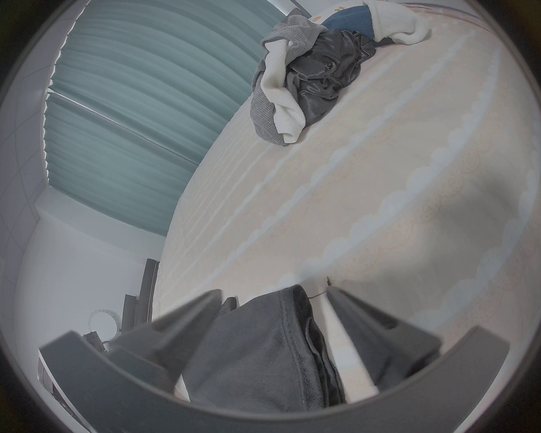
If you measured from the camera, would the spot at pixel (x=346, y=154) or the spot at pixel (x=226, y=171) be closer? the spot at pixel (x=346, y=154)
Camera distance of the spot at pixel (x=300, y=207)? 15.6 cm
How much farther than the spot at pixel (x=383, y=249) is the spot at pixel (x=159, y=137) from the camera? 108.9 cm
